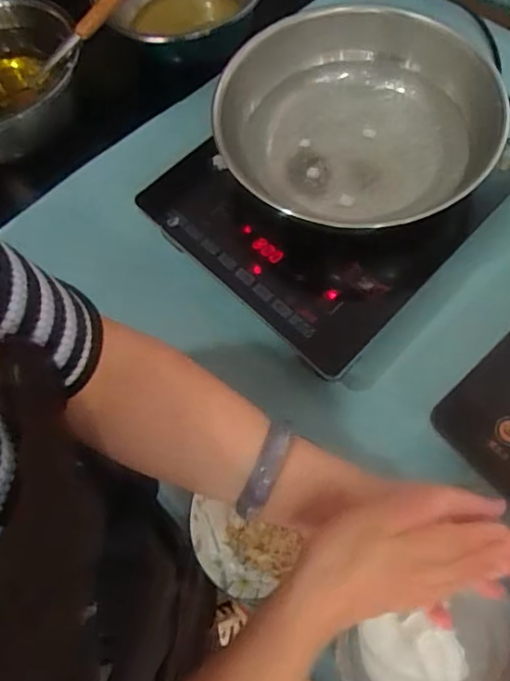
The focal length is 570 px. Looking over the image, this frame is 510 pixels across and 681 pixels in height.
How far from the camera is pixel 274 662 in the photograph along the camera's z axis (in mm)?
353

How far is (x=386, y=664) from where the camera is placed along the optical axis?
52.6 cm

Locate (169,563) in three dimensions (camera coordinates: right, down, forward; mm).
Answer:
(-71, 187, 523)

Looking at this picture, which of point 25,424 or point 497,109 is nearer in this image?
point 25,424

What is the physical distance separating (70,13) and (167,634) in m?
0.790

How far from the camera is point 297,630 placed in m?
0.358

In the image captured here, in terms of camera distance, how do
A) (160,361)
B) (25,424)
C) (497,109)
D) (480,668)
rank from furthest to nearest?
(497,109), (480,668), (160,361), (25,424)

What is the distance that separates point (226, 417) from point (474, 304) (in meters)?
0.380

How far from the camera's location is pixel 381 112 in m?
0.663

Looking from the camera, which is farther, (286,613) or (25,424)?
(286,613)

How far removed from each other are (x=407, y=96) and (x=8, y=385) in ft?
1.888

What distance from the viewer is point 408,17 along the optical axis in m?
0.638

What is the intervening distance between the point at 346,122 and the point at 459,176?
151 mm

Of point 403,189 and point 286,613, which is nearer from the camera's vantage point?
point 286,613

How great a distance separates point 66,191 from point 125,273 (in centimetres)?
13.7

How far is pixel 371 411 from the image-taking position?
63.0 cm

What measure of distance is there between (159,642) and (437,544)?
0.240 metres

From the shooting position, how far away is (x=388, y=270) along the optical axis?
0.677 meters

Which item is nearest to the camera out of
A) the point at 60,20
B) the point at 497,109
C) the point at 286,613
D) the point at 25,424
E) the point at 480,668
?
the point at 25,424

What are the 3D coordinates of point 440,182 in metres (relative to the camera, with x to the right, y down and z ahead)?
(0.210, -0.179, 0.618)

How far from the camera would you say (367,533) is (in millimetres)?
369

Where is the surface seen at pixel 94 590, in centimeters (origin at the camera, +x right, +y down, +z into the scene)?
(-9.5, 14.7, 37.4)

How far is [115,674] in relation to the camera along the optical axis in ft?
1.333
